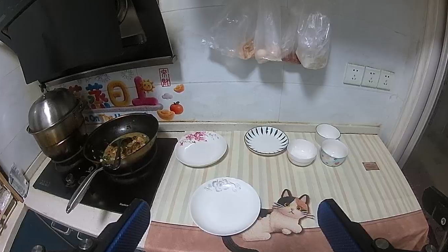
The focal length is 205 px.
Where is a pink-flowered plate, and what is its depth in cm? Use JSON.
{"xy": [200, 148], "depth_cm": 88.0}
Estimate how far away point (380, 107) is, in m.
0.843
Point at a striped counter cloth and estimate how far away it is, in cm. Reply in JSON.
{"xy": [358, 181], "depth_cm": 69.3}
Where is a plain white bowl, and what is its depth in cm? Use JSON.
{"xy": [302, 151], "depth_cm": 81.8}
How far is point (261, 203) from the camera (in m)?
0.649
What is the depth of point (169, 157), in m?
0.835
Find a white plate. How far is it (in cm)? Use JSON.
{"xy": [225, 206], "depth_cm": 64.1}
